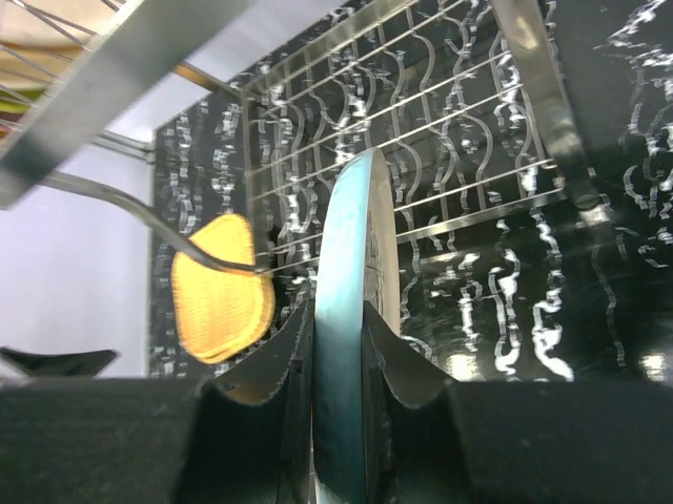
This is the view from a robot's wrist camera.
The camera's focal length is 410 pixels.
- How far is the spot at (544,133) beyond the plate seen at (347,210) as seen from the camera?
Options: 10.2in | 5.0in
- 5.0in
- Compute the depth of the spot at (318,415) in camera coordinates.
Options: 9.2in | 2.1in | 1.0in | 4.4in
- 4.4in
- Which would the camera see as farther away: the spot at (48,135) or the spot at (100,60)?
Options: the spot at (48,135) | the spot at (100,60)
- the spot at (48,135)
